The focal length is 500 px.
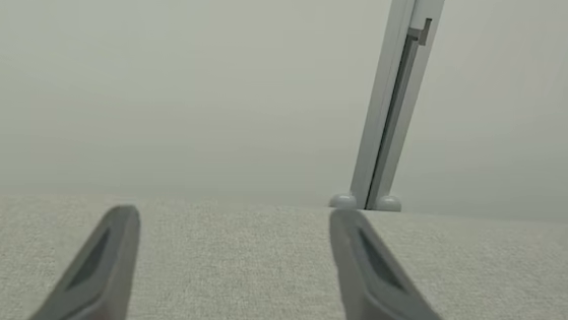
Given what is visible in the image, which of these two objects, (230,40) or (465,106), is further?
(465,106)

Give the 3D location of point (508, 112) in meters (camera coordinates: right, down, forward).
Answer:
(0.322, -0.067, 0.734)

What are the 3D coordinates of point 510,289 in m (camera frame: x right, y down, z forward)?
(0.160, 0.092, 0.354)

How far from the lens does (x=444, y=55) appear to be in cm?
69.1

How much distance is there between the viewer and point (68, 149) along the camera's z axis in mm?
682

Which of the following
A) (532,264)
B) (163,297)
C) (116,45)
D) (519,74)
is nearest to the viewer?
(163,297)

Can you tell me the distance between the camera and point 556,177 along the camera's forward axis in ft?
2.58

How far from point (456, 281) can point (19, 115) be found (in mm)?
589

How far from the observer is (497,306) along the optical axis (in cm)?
32.9

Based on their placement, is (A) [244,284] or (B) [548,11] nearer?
(A) [244,284]

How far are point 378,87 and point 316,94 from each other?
0.09 meters

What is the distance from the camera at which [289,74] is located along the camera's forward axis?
0.68m

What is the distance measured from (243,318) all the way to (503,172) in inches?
23.95

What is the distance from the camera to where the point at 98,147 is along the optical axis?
685 mm

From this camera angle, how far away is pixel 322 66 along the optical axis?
67.6 cm

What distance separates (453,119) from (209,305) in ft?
1.78

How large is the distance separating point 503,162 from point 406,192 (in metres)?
0.15

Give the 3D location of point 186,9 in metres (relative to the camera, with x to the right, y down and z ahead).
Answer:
(-0.123, -0.189, 0.628)

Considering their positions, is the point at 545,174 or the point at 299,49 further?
the point at 545,174

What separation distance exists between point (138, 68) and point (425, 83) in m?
0.39

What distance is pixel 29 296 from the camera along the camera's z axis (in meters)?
0.28

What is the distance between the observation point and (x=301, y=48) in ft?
2.18

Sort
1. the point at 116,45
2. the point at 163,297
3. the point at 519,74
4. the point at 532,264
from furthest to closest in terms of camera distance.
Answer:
the point at 519,74
the point at 116,45
the point at 532,264
the point at 163,297
